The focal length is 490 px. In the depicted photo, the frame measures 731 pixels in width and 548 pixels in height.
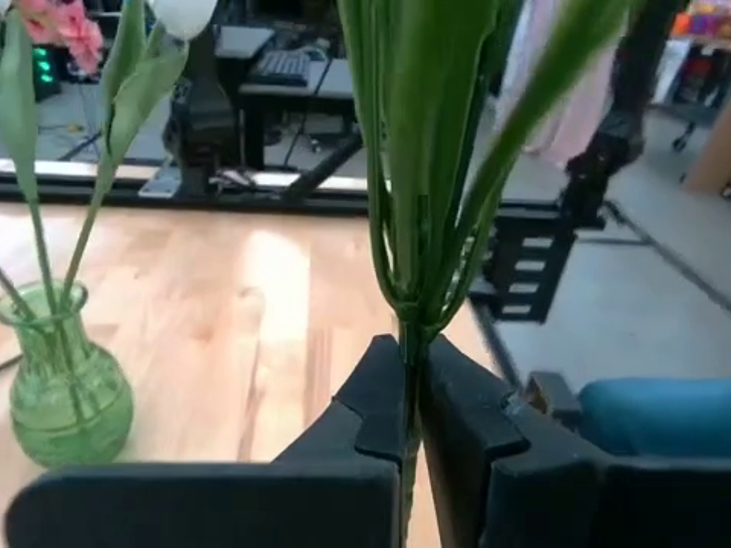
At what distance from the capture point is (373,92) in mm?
86

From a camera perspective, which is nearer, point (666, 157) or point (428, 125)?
point (428, 125)

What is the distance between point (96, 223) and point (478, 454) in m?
0.75

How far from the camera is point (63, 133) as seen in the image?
3610 millimetres

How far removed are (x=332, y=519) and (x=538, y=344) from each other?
6.973 feet

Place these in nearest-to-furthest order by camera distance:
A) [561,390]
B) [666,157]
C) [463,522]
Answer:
[463,522] < [561,390] < [666,157]

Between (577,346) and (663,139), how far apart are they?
166.80 inches

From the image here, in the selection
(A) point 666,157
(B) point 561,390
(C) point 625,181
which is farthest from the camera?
(A) point 666,157

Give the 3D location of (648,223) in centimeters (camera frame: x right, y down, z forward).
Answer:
(187.7, -33.9, 329.0)

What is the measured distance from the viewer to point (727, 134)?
356.8cm

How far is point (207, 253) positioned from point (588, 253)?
8.629 ft

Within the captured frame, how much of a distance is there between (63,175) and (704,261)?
3227 mm

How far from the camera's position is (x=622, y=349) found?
2.06 metres

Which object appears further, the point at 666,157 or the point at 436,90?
the point at 666,157

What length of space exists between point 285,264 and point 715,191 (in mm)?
4245

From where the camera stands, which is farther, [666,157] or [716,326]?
[666,157]

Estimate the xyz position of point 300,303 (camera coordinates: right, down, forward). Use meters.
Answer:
(-0.075, 0.034, 0.565)

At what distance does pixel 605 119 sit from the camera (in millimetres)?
740

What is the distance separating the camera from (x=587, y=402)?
0.71 m

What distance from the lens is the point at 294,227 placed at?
2.420ft

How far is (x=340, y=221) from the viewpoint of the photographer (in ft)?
2.52

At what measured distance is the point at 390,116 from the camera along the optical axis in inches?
3.31

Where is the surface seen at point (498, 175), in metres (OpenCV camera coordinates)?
(0.023, -0.017, 0.086)
